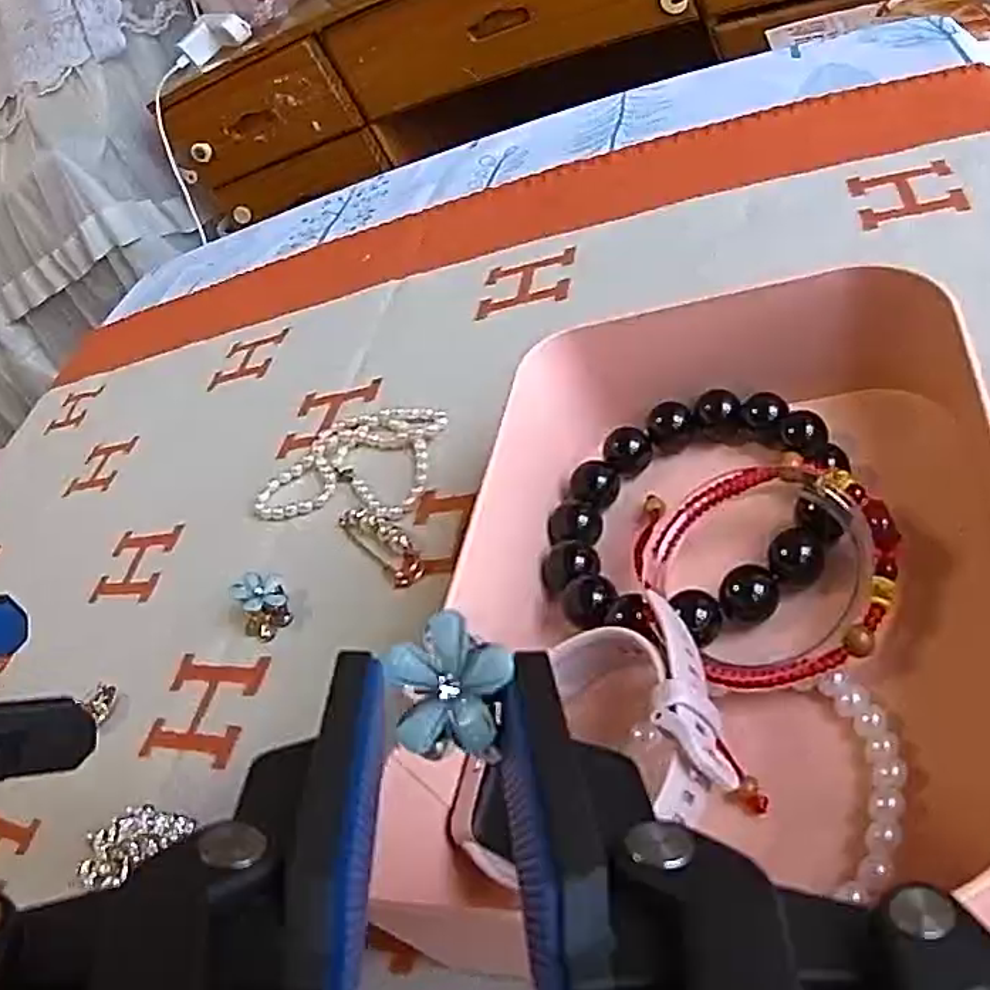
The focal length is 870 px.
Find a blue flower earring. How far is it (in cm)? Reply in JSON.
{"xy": [455, 679], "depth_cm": 12.0}
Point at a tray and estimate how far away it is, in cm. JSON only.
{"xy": [874, 347], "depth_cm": 23.0}
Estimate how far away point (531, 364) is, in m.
0.259
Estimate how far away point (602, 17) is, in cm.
93.9
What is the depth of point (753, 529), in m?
0.228
